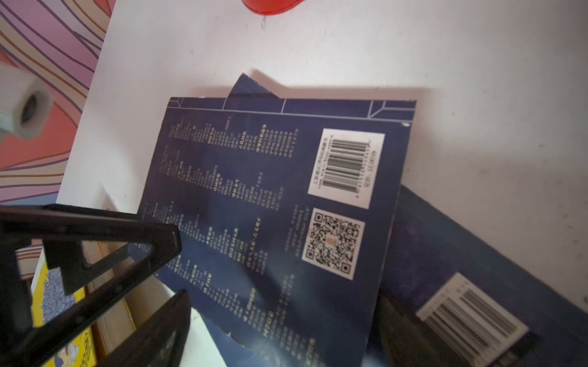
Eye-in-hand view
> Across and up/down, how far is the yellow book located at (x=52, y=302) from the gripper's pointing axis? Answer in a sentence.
In the gripper frame, pointing the fingers straight at the yellow book located at (x=52, y=302) calls for a shift of 26.1 centimeters to the left and 12.7 centimeters down.
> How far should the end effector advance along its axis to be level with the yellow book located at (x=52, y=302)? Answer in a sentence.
The forward offset of the yellow book located at (x=52, y=302) from the gripper's fingertips along the gripper's axis is 8.5 centimeters.
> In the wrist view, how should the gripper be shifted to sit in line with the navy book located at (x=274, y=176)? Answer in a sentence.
Before approaching the navy book located at (x=274, y=176), the arm must first move 0.7 centimeters to the left and 3.7 centimeters up.
